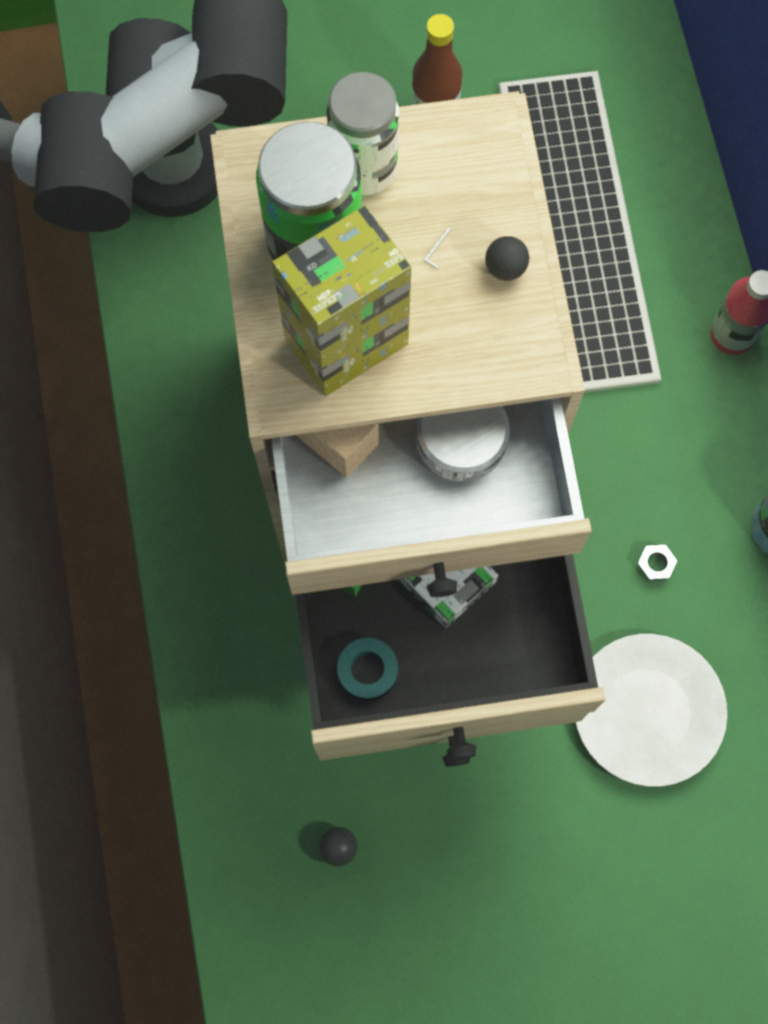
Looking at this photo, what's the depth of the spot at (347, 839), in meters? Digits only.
1.55

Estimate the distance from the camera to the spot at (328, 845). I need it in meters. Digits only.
1.55

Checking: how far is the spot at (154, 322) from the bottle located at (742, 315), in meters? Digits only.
0.71

